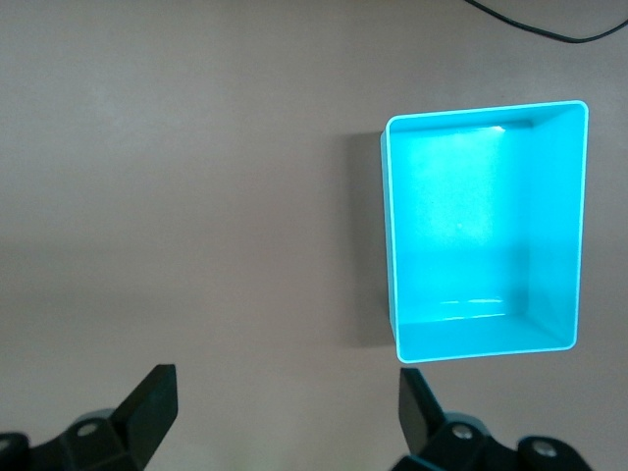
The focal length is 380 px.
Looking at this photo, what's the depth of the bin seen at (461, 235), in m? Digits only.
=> 0.573
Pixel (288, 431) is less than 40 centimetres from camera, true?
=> No.
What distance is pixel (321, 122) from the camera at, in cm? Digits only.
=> 54.4
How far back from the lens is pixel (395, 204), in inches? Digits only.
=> 22.3
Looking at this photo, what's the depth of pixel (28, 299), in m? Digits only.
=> 0.593
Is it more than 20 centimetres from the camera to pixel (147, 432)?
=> No.
